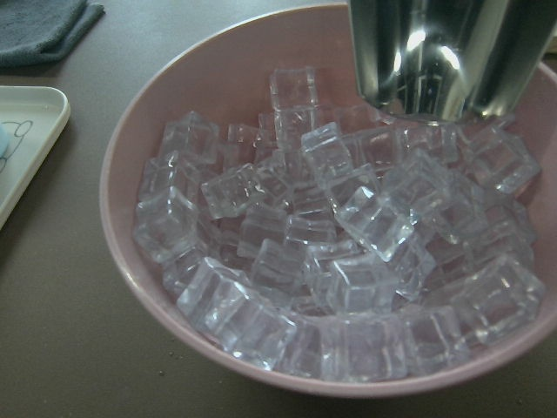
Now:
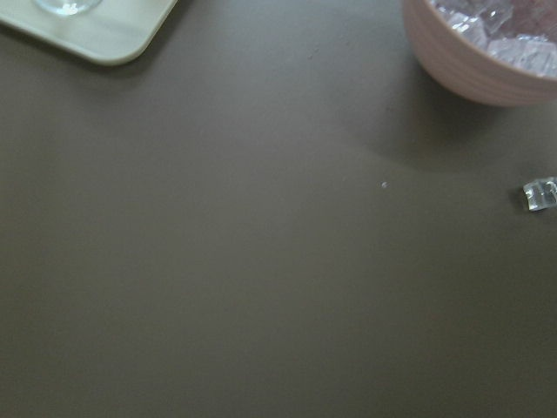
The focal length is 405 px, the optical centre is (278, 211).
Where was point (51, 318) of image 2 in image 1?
out of view
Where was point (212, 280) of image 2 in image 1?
out of view
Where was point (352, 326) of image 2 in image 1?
out of view
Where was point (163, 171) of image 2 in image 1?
out of view
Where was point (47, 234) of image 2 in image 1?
out of view
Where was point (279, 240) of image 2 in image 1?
out of view
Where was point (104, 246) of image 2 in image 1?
out of view
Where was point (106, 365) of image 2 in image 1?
out of view
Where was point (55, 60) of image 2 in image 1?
out of view
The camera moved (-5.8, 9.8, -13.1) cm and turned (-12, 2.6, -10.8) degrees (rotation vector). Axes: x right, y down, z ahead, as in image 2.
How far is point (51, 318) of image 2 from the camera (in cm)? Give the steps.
Same point in image 1: out of view, so can't triangulate
Estimated depth ≈ 29.0 cm
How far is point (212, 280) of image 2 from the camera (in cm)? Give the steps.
Same point in image 1: out of view, so can't triangulate
Estimated depth ≈ 30.7 cm
